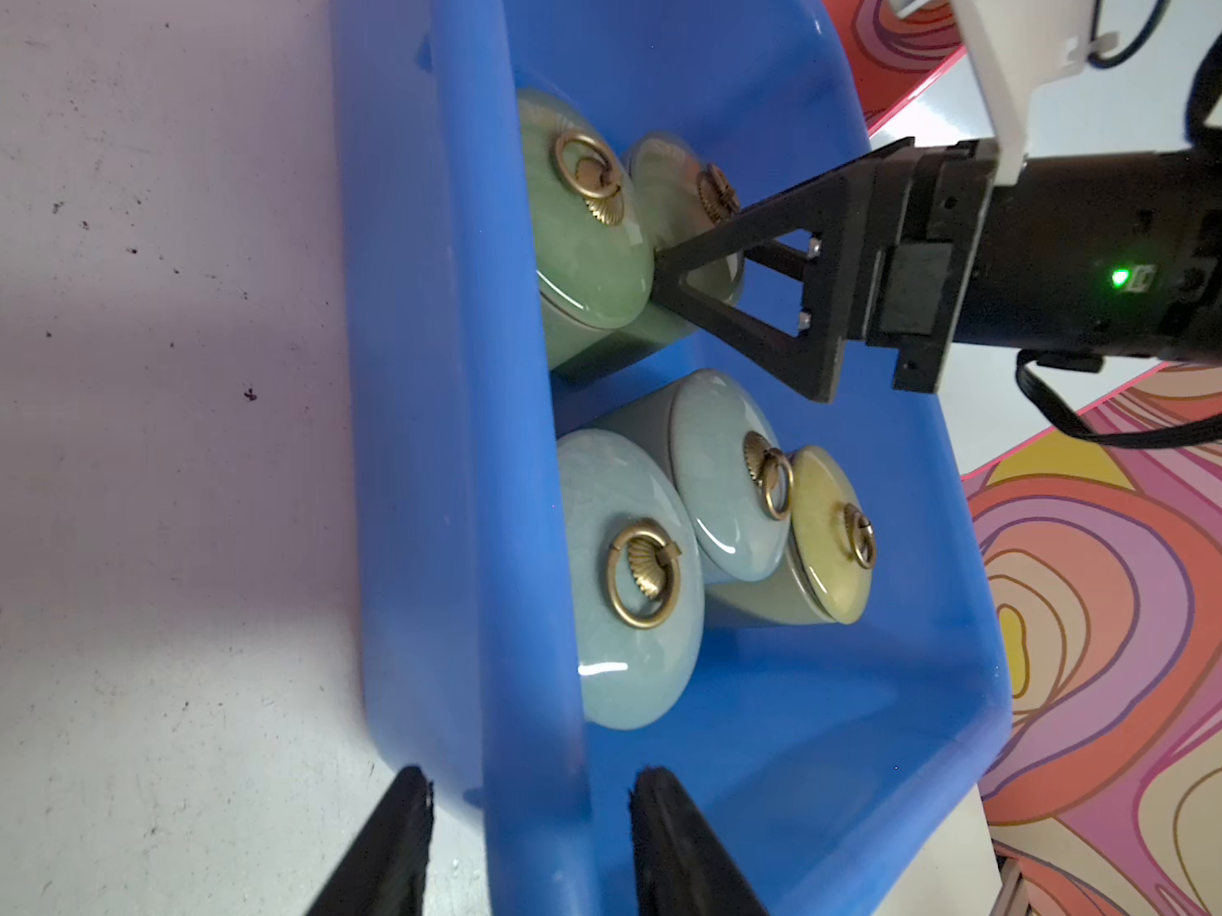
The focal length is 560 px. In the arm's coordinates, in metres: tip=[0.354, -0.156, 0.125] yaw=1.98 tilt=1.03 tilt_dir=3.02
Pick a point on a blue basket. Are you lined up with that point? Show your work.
Blue basket: at (829, 735)
Where the gripper would land if lowered straight down: (531, 799)
Offset right in the picture ~ 0.174 m
Offset up in the picture ~ 0.004 m
Picture right, in the arm's axes = (cos(yaw), sin(yaw)) = (cos(1.98), sin(1.98)) = (-0.398, 0.917)
Picture up, in the arm's axes = (-sin(yaw), cos(yaw)) = (-0.917, -0.398)
Move = offset right * picture right + offset up * picture up = 0.174 * (-0.398, 0.917) + 0.004 * (-0.917, -0.398) = (-0.073, 0.158) m
Target = tip + move = (0.354, -0.156) + (-0.073, 0.158) = (0.281, 0.002) m
Distance to move = sqrt((-0.073)**2 + 0.158**2) = 0.174 m
Lined up (within 0.02 m)? 0.174 >= 0.02, so no
